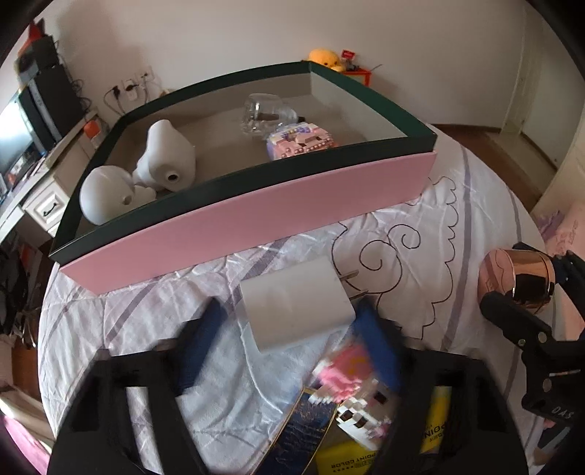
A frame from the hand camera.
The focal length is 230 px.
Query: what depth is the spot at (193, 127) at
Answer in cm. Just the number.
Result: 24.8
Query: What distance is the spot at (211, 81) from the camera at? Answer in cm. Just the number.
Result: 22.4
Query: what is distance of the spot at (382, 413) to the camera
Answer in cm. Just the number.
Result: 6.4
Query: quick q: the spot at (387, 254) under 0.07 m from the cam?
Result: no
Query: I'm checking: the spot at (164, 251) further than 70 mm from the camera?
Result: yes
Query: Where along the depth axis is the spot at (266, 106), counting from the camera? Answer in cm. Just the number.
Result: 17.9
